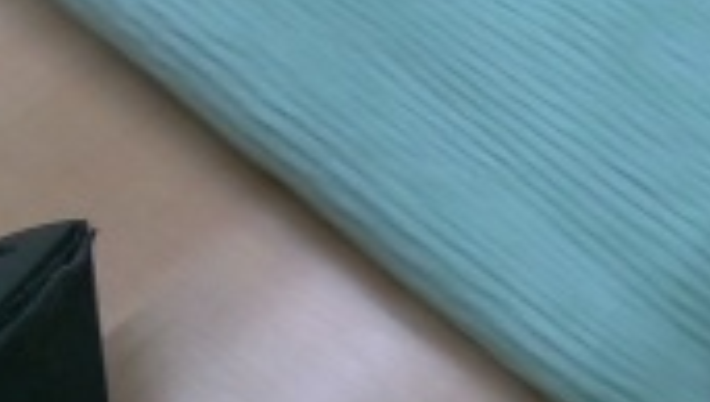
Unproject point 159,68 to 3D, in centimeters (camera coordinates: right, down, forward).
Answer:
(-2.6, -1.8, 12.5)

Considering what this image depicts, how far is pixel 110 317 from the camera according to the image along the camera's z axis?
0.11m

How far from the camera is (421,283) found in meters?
0.11

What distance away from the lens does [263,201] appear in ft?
0.39

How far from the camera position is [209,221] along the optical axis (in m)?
0.12

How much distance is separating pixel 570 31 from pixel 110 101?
0.07 m

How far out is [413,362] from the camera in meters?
0.11

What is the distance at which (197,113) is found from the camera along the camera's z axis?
0.406 ft

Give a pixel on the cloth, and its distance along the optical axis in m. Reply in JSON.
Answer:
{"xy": [658, 22], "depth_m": 0.132}

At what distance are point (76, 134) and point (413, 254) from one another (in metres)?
0.05

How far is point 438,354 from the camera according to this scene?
10.7 cm

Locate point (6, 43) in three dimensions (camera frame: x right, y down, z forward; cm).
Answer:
(-4.8, -2.2, 12.9)

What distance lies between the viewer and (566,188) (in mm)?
118

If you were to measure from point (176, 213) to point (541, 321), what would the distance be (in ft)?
0.16
